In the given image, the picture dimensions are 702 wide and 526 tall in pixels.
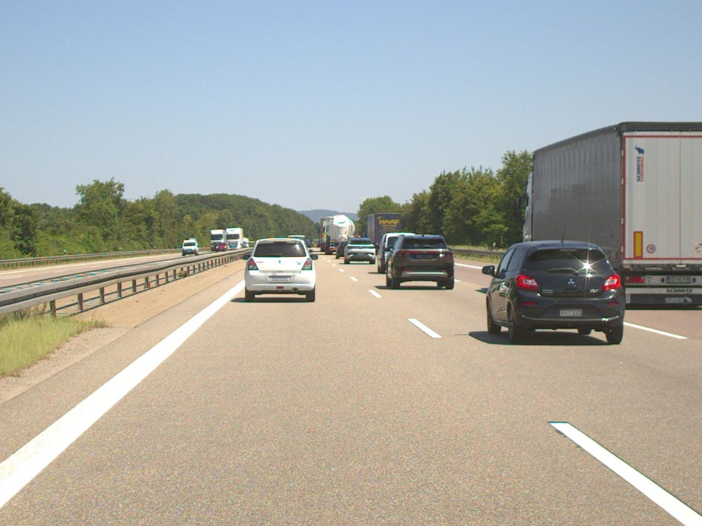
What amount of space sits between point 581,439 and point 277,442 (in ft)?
7.58

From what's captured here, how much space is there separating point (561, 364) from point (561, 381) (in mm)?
2767

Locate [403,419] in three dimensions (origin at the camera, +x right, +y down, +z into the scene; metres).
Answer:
(0.44, 1.30, 14.22)

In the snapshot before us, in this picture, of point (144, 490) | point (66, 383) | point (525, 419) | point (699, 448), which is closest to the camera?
point (144, 490)

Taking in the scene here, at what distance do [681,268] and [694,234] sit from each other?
754mm

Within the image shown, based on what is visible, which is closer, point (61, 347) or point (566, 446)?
point (566, 446)

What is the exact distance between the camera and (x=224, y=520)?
9.23 meters

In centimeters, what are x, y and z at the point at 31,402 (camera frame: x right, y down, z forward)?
(-291, 126, 1537)

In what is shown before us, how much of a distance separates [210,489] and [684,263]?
26.3 metres

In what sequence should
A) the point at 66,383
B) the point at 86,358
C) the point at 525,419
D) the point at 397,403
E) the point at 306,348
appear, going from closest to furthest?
1. the point at 525,419
2. the point at 397,403
3. the point at 66,383
4. the point at 86,358
5. the point at 306,348

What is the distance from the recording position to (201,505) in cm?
973

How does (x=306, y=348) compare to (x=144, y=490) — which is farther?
(x=306, y=348)

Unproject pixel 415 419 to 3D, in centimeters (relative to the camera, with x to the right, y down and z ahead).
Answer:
(54, 130, 1422)

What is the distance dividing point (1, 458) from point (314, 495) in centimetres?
266

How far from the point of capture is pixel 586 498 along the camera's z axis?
32.8 ft

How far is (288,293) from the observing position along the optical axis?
128 ft

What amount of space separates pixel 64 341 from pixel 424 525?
1485cm

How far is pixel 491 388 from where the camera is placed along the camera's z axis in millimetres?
17316

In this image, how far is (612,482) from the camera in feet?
35.0

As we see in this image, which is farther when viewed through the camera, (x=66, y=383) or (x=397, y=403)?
(x=66, y=383)

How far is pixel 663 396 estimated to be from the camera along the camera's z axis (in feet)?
54.5

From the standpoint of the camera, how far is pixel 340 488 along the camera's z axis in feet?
33.7

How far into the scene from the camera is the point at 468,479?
1057 cm
